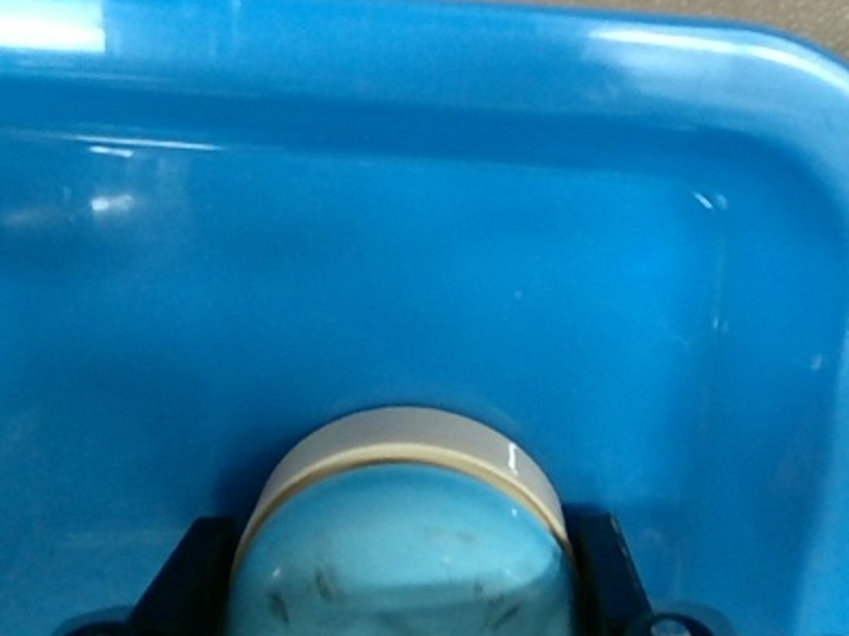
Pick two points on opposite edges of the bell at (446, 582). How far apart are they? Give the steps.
Actual size ≈ 5.4 cm
Edges: (231, 582), (577, 582)
Size in the image = 577 - 231 = 346 px
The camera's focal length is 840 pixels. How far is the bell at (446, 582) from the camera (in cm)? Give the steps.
Depth = focal length × actual size / size in the image = 840 × 5.4 / 346 = 13.1 cm
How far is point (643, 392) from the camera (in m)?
0.146
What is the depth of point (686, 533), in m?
0.150
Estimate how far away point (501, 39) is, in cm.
10.4
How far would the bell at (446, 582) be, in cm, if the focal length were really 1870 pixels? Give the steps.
Depth = focal length × actual size / size in the image = 1870 × 5.4 / 346 = 29.2 cm
